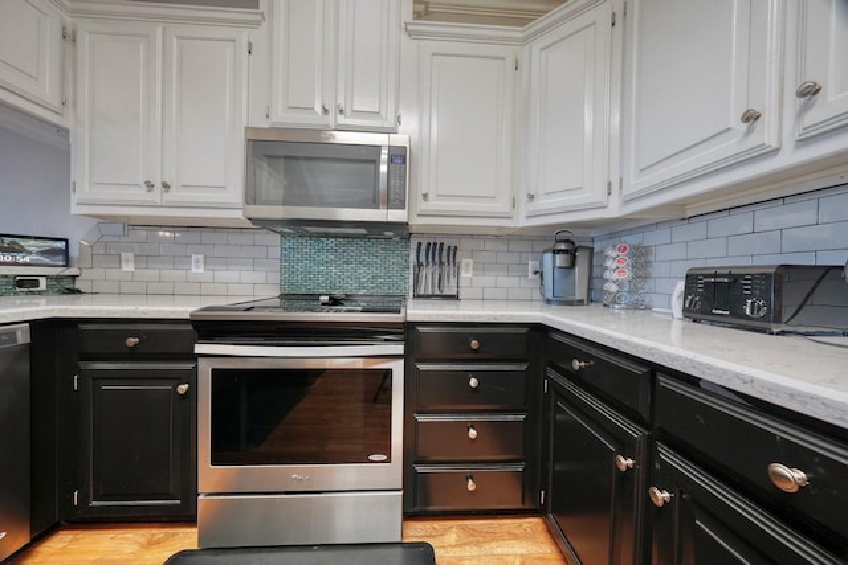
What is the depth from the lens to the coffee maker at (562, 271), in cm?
176.8
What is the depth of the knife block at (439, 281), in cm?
203.3
